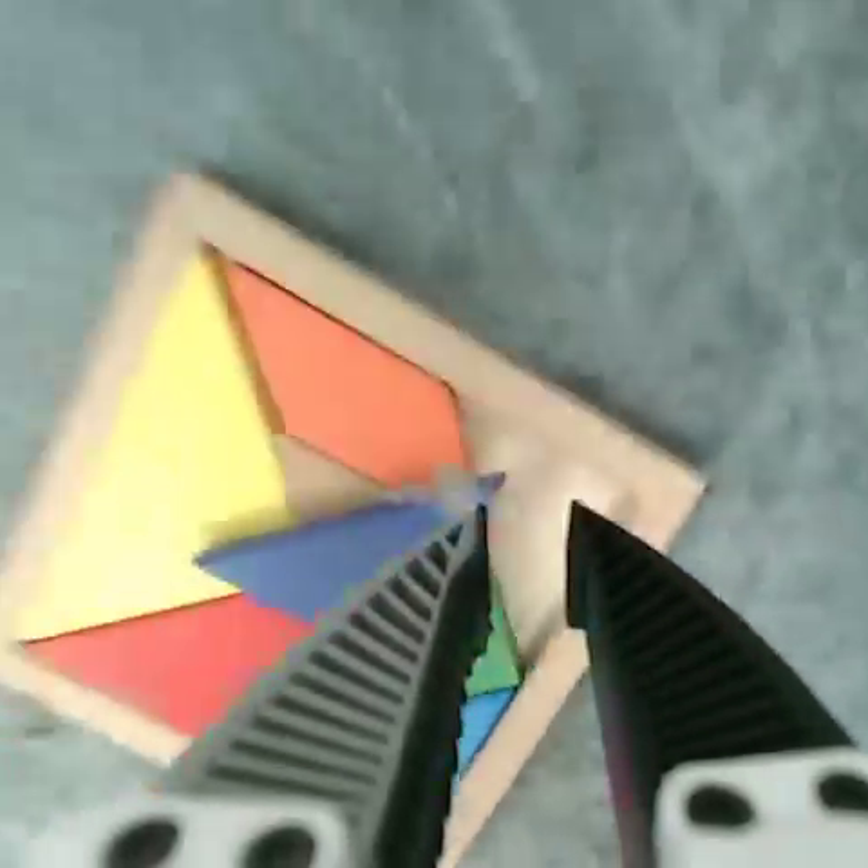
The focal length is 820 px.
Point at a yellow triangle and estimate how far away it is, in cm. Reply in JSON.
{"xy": [187, 478], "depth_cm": 16.4}
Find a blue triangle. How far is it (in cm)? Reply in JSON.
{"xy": [299, 570], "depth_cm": 16.2}
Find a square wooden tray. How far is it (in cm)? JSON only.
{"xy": [561, 452], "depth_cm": 16.4}
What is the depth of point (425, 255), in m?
0.16
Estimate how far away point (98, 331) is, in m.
0.17
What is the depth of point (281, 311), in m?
0.15
